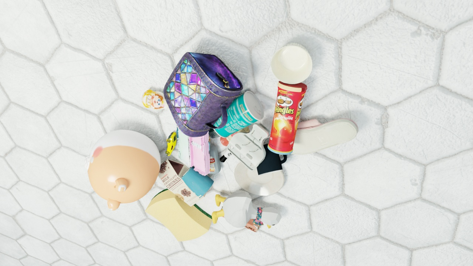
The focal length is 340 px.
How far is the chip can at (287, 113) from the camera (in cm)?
103.3
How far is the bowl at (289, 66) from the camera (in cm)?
96.2
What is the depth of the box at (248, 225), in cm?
143.6
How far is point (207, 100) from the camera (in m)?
0.948
